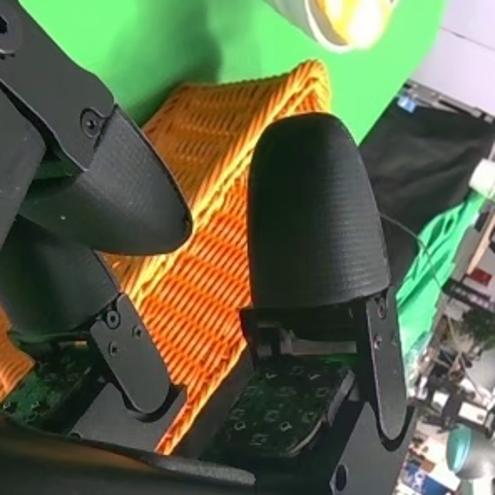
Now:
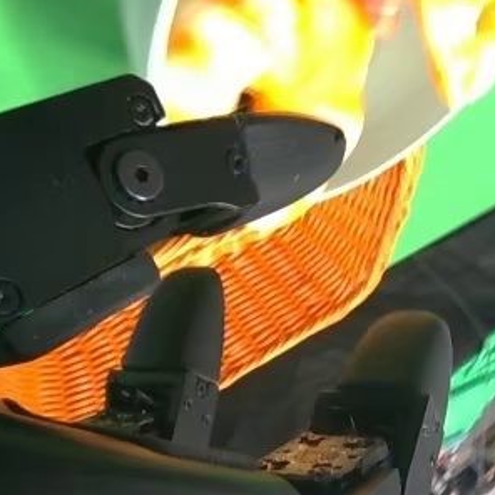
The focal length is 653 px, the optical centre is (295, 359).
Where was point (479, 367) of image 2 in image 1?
[422, 265]
